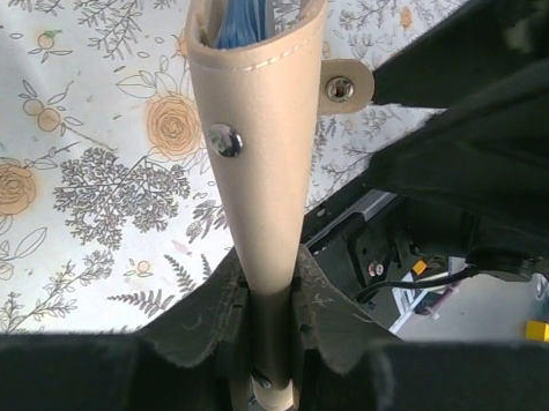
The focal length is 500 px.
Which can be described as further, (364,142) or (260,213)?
(364,142)

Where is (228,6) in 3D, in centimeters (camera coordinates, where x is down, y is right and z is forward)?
(-4.0, -0.9, 9.9)

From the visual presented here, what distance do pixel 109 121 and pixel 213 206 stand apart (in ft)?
0.294

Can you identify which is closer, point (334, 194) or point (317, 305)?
point (317, 305)

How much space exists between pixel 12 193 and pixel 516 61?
242 mm

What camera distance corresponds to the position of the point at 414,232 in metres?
0.471

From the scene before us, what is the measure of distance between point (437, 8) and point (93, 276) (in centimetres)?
44.5

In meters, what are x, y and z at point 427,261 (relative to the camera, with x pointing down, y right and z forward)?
(0.056, 0.153, 0.499)

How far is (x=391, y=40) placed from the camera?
1.547 ft

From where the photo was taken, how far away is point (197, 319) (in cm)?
8.7

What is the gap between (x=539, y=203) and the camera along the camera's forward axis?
5.76 inches

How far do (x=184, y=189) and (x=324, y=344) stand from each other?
10.27 inches

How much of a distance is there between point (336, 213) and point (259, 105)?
0.353m

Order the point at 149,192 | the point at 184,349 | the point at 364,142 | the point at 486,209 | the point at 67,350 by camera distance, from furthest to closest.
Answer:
the point at 364,142, the point at 149,192, the point at 486,209, the point at 184,349, the point at 67,350

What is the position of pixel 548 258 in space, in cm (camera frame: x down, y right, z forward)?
(3.9, 20.5, 37.0)

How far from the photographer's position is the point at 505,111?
13.2cm

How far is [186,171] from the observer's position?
325 mm

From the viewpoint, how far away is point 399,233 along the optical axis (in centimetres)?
46.5

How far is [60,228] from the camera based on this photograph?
273mm

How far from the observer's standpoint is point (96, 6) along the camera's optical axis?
281 millimetres

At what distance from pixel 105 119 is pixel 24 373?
0.901 ft

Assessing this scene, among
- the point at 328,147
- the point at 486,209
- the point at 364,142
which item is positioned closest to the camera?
the point at 486,209
